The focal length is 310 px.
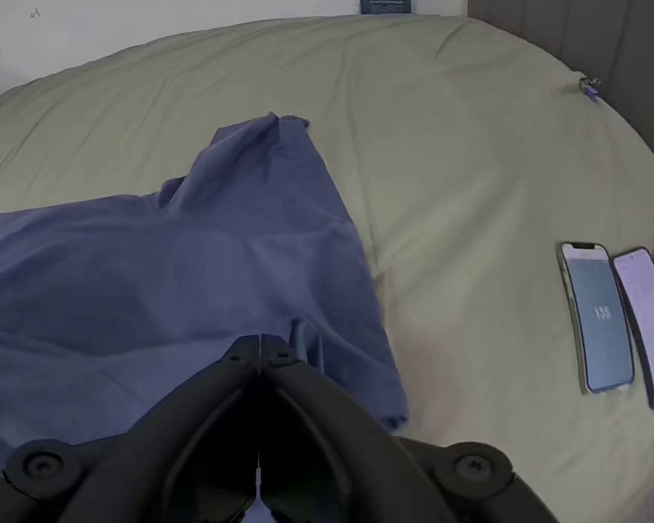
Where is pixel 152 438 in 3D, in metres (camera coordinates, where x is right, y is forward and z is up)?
(-0.035, 0.055, -0.041)

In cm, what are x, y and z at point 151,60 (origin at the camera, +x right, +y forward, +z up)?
(-42.1, 57.6, 49.2)

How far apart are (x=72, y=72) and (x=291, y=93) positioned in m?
0.848

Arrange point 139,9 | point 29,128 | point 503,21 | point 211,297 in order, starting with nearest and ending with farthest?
point 211,297 < point 29,128 < point 503,21 < point 139,9

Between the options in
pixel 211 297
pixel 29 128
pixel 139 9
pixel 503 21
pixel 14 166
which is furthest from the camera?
pixel 139 9

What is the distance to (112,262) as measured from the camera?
23.9 centimetres

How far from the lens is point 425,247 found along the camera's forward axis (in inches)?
10.82

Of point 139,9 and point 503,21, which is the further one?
point 139,9

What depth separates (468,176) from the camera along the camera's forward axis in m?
0.319

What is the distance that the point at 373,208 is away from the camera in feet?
0.978

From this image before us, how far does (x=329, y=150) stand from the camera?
13.56 inches

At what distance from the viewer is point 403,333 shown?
0.772 feet

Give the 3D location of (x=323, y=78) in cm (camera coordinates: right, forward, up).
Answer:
(0.4, 44.7, 29.1)

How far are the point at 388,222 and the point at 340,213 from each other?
0.048m

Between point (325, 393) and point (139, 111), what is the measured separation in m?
0.536

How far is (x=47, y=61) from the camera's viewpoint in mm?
700

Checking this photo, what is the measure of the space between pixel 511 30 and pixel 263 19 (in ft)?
2.492

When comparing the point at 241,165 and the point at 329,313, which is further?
the point at 241,165

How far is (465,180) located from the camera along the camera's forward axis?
1.035ft

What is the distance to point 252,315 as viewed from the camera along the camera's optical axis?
226 mm

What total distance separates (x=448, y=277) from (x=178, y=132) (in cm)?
37.8

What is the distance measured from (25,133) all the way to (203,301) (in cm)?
65.2

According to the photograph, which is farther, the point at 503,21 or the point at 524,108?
the point at 503,21
